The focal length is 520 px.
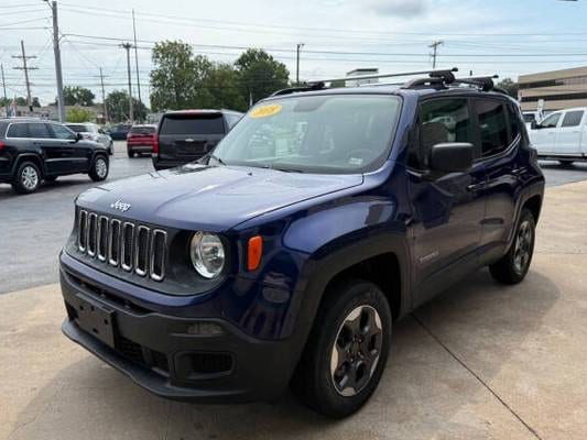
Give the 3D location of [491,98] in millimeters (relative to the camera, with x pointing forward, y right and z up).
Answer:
(4418, 1679, 1031)

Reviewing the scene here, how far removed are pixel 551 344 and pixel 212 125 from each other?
7.99m

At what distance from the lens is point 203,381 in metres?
2.31

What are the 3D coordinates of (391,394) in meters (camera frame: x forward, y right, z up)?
(3.07, 0.58, -1.03)

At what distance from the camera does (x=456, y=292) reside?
4869 mm

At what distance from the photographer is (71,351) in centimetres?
366

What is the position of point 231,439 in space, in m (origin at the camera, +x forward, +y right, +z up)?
(2.64, -0.32, -1.12)

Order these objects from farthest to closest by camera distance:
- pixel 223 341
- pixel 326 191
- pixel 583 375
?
pixel 583 375
pixel 326 191
pixel 223 341

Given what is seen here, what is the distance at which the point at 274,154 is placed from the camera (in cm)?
361

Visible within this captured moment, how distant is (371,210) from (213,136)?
7.81m

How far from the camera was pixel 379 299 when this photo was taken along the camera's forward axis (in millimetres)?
2868

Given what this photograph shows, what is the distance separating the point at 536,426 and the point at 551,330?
1417 mm

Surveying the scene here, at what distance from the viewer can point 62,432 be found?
8.92 ft

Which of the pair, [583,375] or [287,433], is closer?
[287,433]

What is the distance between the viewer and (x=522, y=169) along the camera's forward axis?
4.66 m

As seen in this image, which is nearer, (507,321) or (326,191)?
(326,191)

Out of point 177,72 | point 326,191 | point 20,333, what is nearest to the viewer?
point 326,191

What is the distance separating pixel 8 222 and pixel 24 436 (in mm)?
6631

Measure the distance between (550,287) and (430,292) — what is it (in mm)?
2171

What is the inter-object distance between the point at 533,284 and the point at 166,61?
74085 millimetres

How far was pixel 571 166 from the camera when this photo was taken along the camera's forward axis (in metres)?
18.2

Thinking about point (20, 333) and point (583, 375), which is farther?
point (20, 333)

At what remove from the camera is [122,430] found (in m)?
2.73
